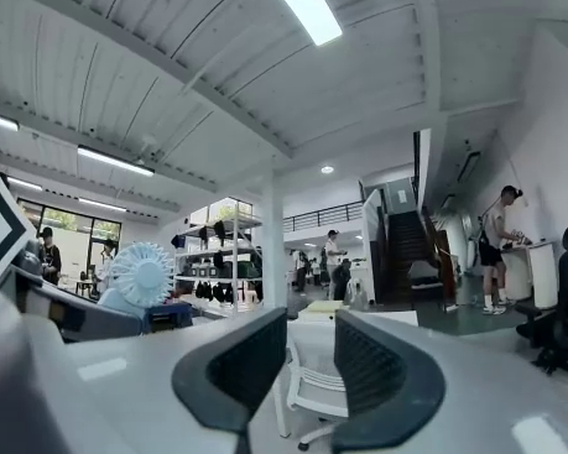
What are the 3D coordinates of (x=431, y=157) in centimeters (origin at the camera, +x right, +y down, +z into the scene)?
(227.5, -108.4, 225.0)

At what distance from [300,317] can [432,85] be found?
7.985 feet

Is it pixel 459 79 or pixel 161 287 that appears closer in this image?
pixel 161 287

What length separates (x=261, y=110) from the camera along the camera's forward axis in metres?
1.94

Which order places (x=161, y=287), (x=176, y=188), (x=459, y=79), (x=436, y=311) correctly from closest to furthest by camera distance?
(x=161, y=287), (x=459, y=79), (x=436, y=311), (x=176, y=188)

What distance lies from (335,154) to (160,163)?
2905mm

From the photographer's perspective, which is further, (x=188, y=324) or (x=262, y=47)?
(x=188, y=324)

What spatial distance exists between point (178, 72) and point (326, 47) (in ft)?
4.31

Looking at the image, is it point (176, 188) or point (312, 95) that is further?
point (176, 188)

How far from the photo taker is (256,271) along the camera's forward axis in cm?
253.4

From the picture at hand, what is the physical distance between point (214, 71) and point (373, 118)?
72.65 inches

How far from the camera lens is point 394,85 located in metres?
1.44

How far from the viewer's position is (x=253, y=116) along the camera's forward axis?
2038mm

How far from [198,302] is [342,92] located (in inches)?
129.76

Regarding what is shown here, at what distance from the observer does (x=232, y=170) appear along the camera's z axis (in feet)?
10.63

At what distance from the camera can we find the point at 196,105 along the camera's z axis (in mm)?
1801

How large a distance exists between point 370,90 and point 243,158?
2113 mm

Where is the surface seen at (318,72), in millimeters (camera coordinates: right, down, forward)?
(287, -1469, 1423)

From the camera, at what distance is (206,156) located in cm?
279.7

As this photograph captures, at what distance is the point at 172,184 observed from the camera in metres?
3.72

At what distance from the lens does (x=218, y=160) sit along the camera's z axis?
292.1 cm

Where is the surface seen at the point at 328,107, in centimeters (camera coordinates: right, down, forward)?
(48.1, -138.1, 185.2)

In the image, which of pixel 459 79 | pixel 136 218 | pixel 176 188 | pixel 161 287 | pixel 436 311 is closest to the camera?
pixel 161 287
